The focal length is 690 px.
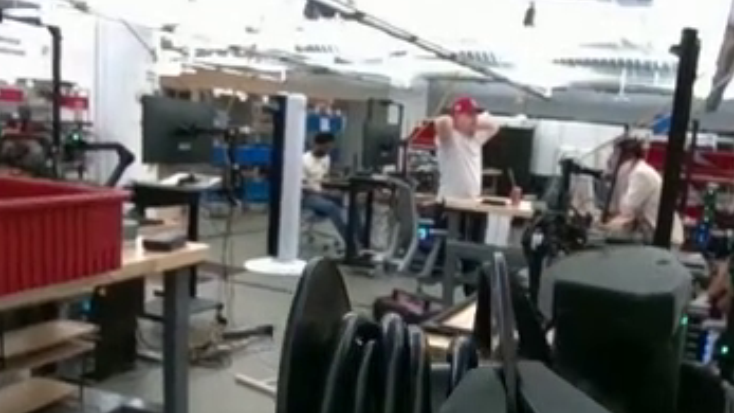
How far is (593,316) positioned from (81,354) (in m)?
2.582

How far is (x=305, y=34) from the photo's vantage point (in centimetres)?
584.1

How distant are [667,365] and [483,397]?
7.80 inches

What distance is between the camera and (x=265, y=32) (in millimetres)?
5824

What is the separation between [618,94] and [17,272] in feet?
15.784

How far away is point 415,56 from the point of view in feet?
19.268

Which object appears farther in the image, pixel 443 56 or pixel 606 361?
pixel 443 56

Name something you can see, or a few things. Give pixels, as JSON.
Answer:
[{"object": "coil", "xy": [352, 397]}]

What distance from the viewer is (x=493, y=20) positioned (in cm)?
560.6

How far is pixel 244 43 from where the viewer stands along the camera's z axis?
5.827m

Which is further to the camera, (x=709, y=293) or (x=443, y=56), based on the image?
(x=443, y=56)

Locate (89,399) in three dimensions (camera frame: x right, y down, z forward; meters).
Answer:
(-0.973, 0.686, 2.482)

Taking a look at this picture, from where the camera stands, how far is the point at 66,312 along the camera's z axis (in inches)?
107.53

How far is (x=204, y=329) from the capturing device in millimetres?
4110

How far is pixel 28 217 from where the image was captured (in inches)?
61.88

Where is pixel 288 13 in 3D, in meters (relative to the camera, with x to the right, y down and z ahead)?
(-0.606, -1.532, 5.804)

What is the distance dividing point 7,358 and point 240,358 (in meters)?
1.871

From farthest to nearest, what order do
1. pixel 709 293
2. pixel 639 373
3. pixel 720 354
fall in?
1. pixel 709 293
2. pixel 720 354
3. pixel 639 373
